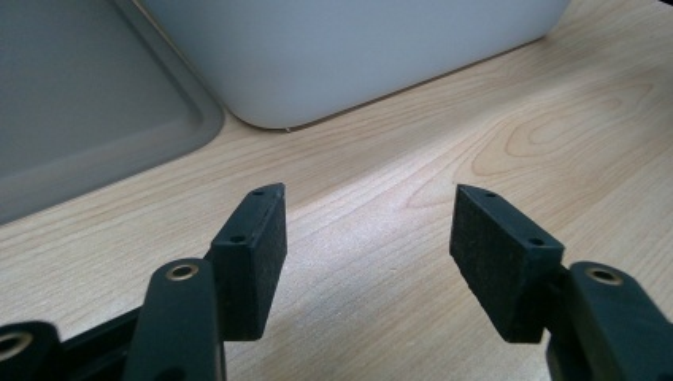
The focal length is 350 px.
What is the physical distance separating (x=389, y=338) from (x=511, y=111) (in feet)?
0.55

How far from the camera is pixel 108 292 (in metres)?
0.12

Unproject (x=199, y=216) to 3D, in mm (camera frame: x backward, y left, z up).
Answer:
(-140, 56, -10)

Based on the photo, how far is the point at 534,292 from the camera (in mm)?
70

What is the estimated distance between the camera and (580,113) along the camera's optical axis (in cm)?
22.6

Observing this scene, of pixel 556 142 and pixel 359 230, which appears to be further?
pixel 556 142

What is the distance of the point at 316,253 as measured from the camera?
13.6 cm

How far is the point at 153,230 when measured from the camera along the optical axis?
0.13 meters

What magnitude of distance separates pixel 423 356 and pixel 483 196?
2.39 inches

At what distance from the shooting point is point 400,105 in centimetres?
20.6

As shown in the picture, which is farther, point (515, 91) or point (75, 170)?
point (515, 91)

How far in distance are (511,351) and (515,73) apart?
0.20 metres

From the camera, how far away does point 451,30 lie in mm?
198

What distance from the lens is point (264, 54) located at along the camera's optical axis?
0.14 meters

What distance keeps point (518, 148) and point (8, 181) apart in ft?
0.79

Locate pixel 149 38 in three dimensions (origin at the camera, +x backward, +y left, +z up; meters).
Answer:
(-0.214, 0.117, 0.095)

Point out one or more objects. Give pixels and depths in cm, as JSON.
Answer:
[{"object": "flat grey lid", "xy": [72, 96], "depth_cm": 17.3}]

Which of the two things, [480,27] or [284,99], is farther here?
[480,27]
